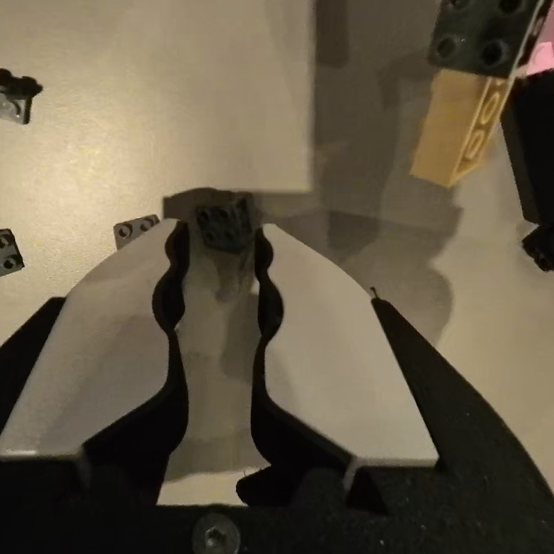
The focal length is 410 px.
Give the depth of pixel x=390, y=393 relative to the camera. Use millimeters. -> 77 mm.
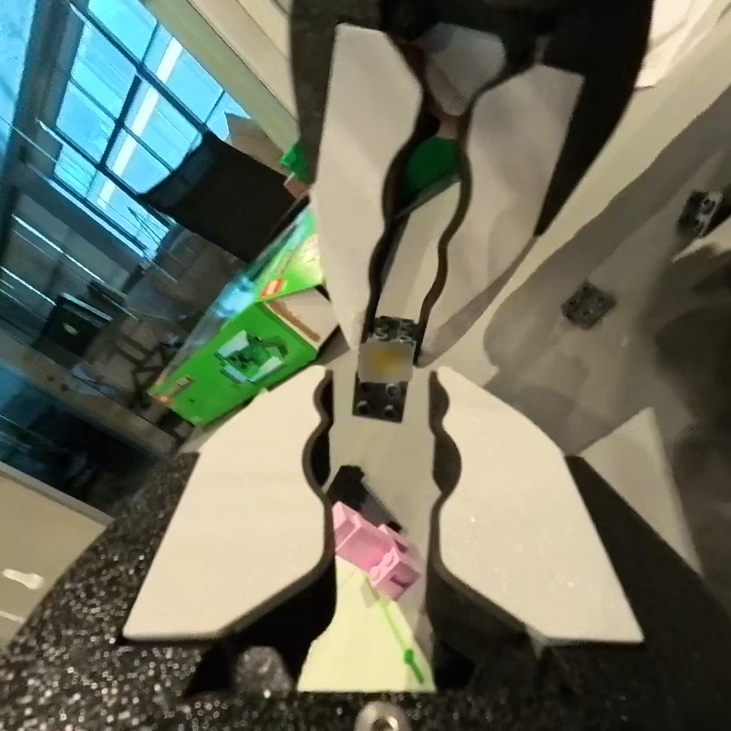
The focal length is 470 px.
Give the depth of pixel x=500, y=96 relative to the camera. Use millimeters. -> 134 mm.
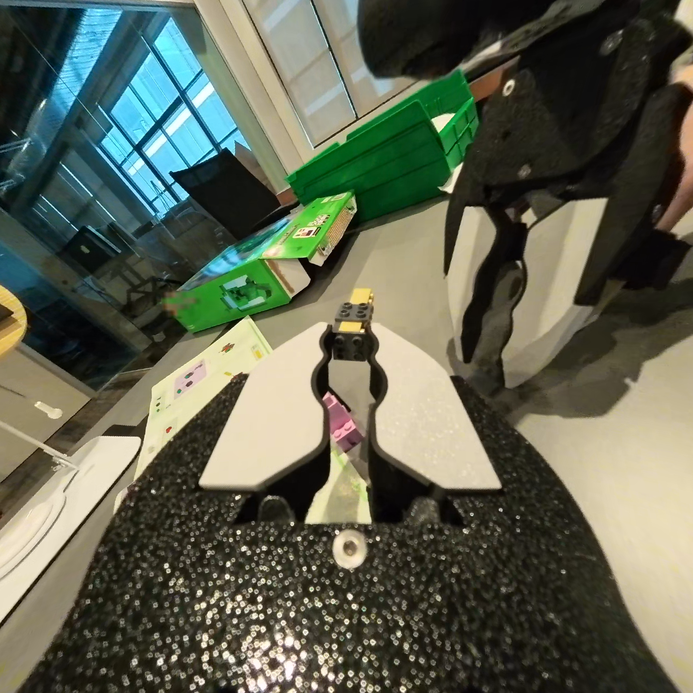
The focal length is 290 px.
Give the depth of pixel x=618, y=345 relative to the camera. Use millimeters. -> 157 mm.
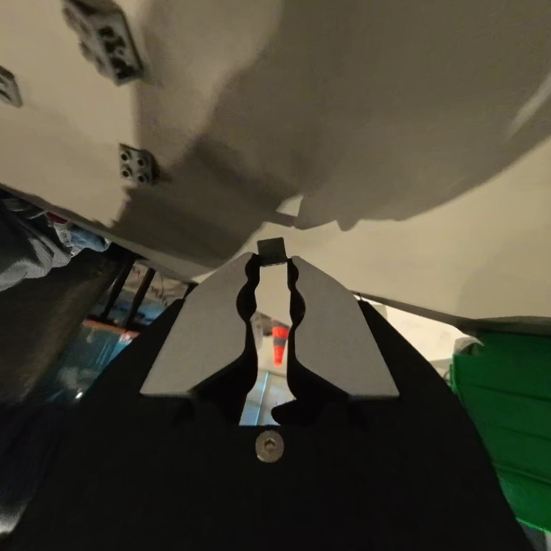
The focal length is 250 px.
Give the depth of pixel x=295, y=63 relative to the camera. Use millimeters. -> 72 mm.
